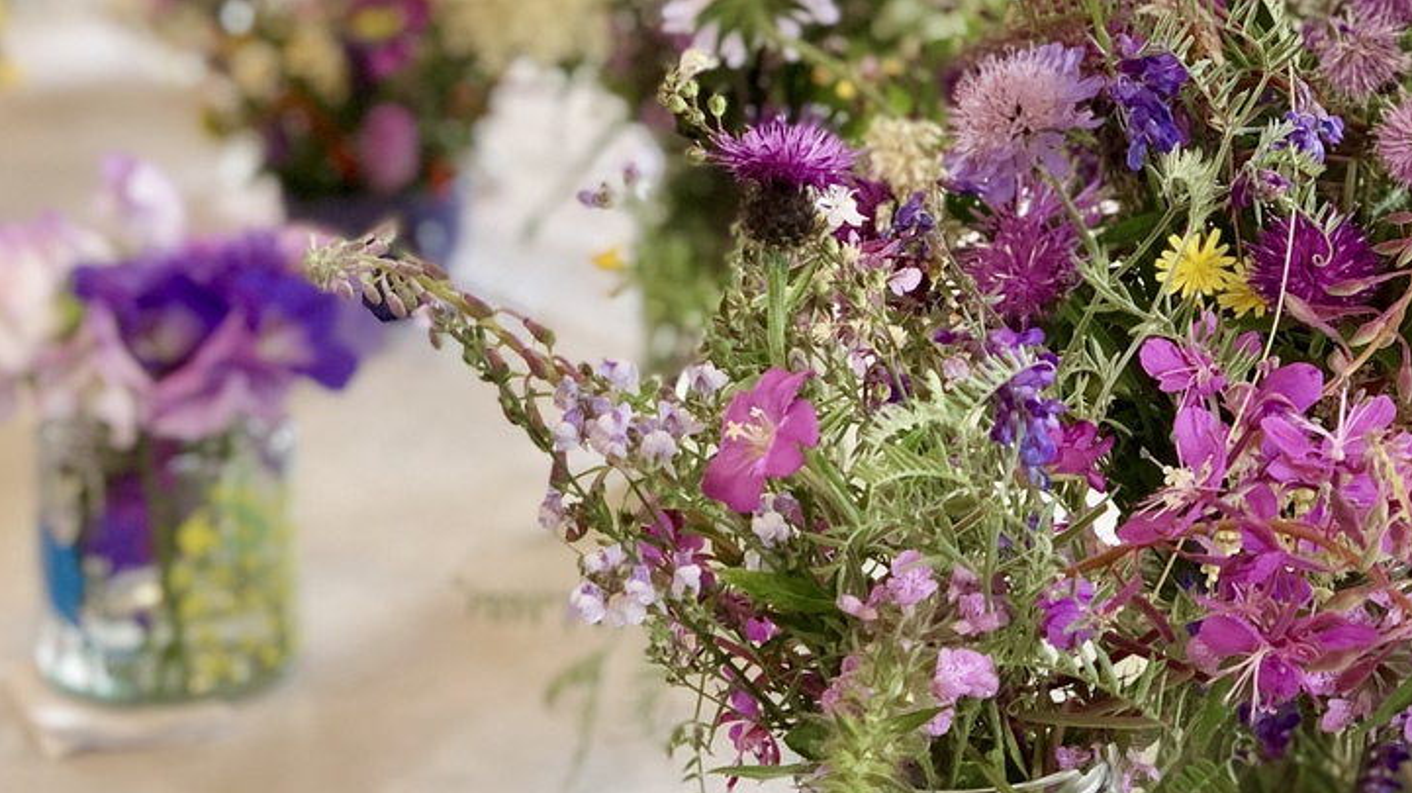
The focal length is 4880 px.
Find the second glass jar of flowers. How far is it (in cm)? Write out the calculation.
Pixel: (145, 431)
Edges: (108, 169), (204, 699)
Apparent size = sqrt((204 - 108)^2 + (699 - 169)^2) = 539 px
Physical size ≈ 16.6 cm
Distance from the camera = focal length * physical size / apparent size = 4880 * 16.6 / 539 = 150.3 cm
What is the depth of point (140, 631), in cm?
150.4
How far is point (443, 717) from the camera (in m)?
1.51
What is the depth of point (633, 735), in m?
1.50
